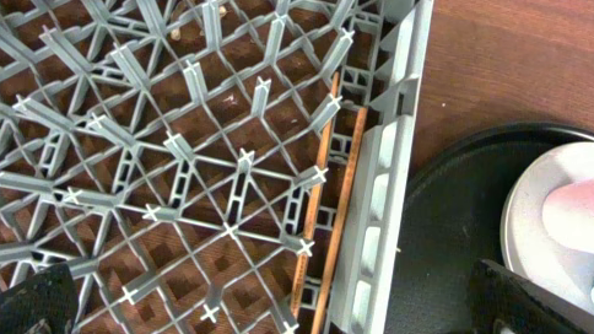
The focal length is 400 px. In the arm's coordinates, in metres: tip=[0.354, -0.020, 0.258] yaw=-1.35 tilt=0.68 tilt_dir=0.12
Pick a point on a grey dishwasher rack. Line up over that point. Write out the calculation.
Grey dishwasher rack: pixel (128, 143)
Spot straight below the gripper: (246, 246)
Offset right in the picture ≈ -0.105 m
Offset up in the picture ≈ 0.086 m
Picture right, in the arm's axes = (cos(yaw), sin(yaw)) = (cos(-1.35), sin(-1.35)) = (0.219, -0.976)
Picture up, in the arm's axes = (-sin(yaw), cos(yaw)) = (0.976, 0.219)
Move = offset right * picture right + offset up * picture up = -0.105 * (0.219, -0.976) + 0.086 * (0.976, 0.219) = (0.061, 0.121) m
Goal = tip + move = (0.354, -0.020) + (0.061, 0.121) = (0.415, 0.101) m
Length of the move = sqrt(0.061^2 + 0.121^2) = 0.136 m
Lined up before moving (within 0.02 m)? 0.136 >= 0.02, so no
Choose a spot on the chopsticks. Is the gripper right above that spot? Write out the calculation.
Chopsticks: pixel (341, 211)
Spot straight below the gripper: (246, 246)
Offset right in the picture ≈ 0.082 m
Offset up in the picture ≈ 0.031 m
Picture right, in the arm's axes = (cos(yaw), sin(yaw)) = (cos(-1.35), sin(-1.35)) = (0.219, -0.976)
Picture up, in the arm's axes = (-sin(yaw), cos(yaw)) = (0.976, 0.219)
Move = offset right * picture right + offset up * picture up = 0.082 * (0.219, -0.976) + 0.031 * (0.976, 0.219) = (0.048, -0.073) m
Goal = tip + move = (0.354, -0.020) + (0.048, -0.073) = (0.402, -0.093) m
Length of the move = sqrt(0.048^2 + (-0.073)^2) = 0.087 m
Lined up (within 0.02 m)? 0.087 >= 0.02, so no
